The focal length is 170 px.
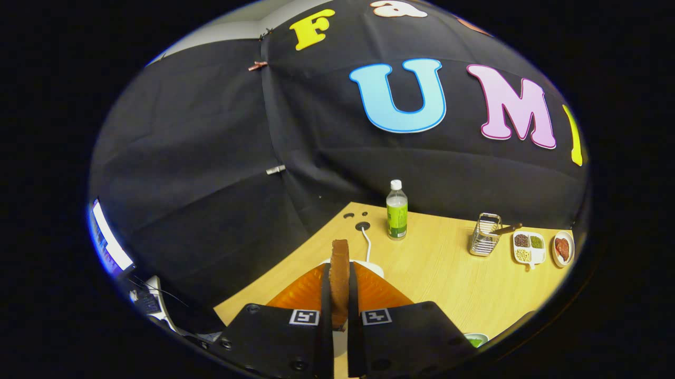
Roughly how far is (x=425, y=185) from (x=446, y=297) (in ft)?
1.427

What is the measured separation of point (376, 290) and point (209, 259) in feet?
2.583

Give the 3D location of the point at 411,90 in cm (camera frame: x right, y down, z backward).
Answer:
(21.9, -38.5, -41.6)

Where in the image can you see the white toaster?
(369,266)

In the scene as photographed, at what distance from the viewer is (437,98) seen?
1.259ft

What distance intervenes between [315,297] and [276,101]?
0.954m

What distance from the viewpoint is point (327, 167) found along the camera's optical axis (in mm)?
790

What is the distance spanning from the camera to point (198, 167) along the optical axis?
509mm

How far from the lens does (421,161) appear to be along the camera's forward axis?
536 mm

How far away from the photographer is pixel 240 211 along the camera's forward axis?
0.685 metres

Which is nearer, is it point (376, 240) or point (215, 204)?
point (376, 240)

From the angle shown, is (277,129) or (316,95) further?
(277,129)

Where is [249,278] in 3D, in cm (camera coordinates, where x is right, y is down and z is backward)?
(-47.0, 47.8, -68.7)

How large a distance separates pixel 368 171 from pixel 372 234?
29.0 cm

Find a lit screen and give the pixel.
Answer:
(108, 239)

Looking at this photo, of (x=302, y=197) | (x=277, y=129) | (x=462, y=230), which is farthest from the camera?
(x=302, y=197)

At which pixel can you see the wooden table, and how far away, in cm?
[437, 273], 33.8 cm

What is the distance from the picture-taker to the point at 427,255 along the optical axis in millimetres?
406

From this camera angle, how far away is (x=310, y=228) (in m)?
1.021

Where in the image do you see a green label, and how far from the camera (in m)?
[396, 210], 0.460 m

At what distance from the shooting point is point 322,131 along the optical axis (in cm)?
69.5

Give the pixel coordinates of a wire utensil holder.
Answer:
(485, 234)
